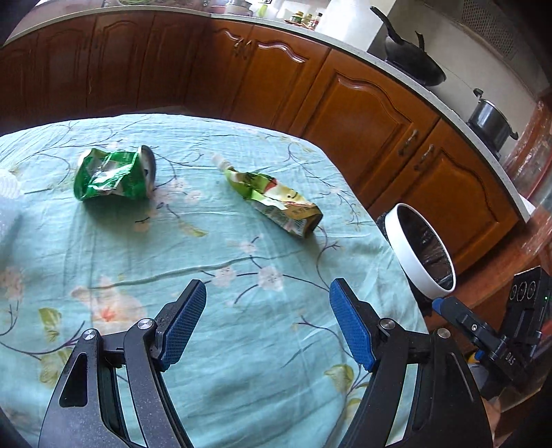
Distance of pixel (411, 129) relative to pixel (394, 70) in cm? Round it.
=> About 20 cm.
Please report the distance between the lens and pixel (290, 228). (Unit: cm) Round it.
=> Estimated at 21 cm.
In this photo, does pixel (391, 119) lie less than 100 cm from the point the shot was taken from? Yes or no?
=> Yes.
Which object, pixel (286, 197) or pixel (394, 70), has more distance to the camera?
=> Pixel (394, 70) is the more distant one.
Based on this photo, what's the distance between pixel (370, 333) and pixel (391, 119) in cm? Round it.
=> 70 cm or so.
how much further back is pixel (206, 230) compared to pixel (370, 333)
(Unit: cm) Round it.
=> It's 12 cm farther away.
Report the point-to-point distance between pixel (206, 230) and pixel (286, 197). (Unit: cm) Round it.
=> It comes to 9 cm.
